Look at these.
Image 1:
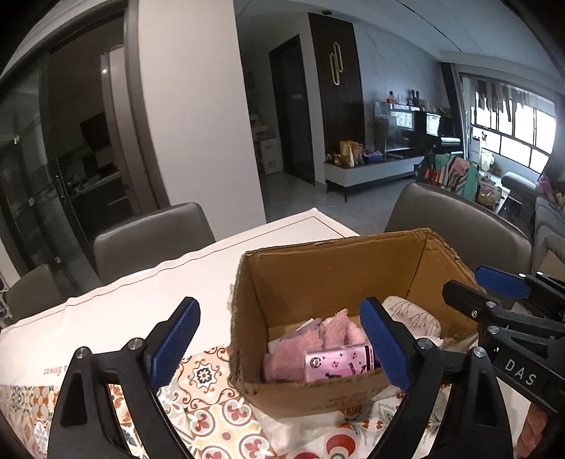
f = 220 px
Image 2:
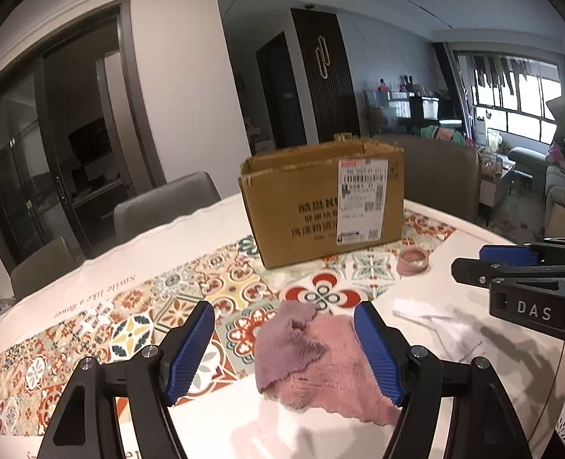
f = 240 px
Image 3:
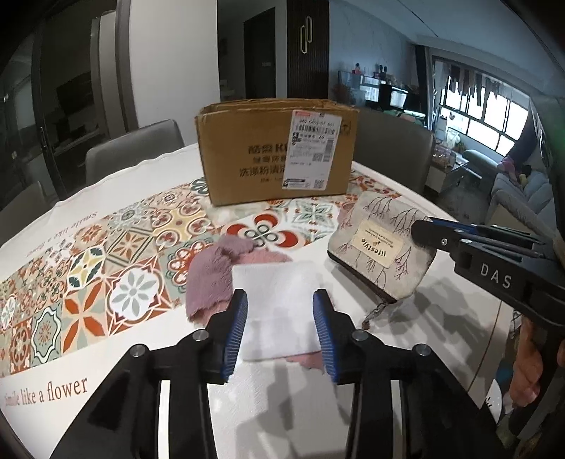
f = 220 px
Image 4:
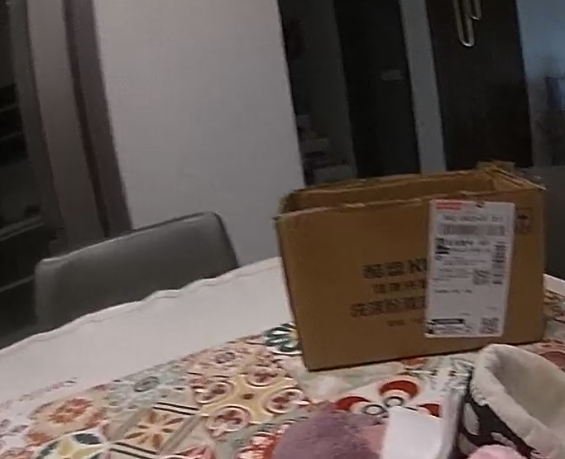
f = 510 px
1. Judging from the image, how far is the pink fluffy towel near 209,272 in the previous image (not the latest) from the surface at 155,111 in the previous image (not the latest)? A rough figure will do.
About 1.4 meters.
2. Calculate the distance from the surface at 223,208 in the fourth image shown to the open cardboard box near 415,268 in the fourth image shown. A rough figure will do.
Just about 1.3 meters.
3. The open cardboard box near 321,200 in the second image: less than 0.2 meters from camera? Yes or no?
no
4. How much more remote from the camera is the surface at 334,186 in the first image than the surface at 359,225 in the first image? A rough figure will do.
0.6 meters behind.
